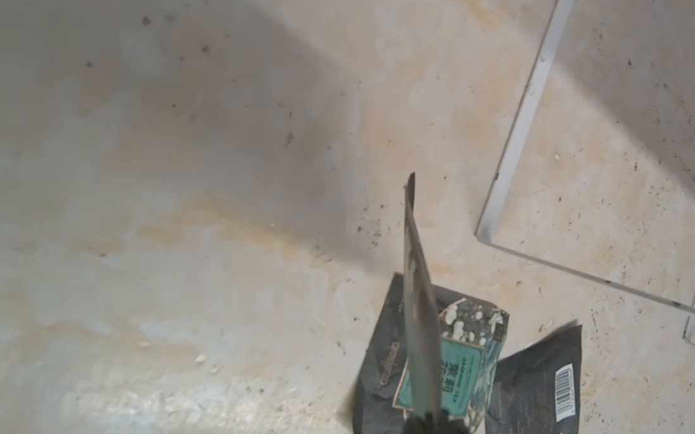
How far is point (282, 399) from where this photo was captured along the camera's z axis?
0.20 meters

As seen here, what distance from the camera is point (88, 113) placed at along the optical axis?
15.5 centimetres

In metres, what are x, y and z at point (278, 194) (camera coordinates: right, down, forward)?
(-0.026, -0.009, 0.184)

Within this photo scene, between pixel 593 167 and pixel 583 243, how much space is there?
0.05m

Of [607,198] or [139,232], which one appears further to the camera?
[607,198]

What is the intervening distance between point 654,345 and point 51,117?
41.6 cm

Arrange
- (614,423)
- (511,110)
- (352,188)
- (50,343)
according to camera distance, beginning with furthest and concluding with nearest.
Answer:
(614,423) > (511,110) > (352,188) > (50,343)

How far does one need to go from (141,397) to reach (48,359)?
0.03m

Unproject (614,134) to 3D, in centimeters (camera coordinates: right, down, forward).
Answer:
(18.8, -5.4, 27.0)

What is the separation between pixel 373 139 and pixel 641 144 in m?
0.22

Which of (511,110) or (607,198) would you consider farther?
(607,198)

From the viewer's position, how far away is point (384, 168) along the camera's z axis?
201 millimetres

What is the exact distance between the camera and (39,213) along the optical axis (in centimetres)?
15.5

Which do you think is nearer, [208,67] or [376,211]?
[208,67]

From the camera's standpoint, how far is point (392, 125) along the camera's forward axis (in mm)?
199

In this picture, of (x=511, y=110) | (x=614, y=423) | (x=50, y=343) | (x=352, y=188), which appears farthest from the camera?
(x=614, y=423)

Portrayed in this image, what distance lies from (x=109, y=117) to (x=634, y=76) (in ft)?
1.02

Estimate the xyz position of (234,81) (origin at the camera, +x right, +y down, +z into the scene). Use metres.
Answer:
(-0.041, -0.048, 0.169)

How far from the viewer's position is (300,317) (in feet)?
0.65

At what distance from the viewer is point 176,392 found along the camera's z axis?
0.18 meters

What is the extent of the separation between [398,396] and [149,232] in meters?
0.14

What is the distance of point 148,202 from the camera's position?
6.54 inches

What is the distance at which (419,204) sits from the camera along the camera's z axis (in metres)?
0.21
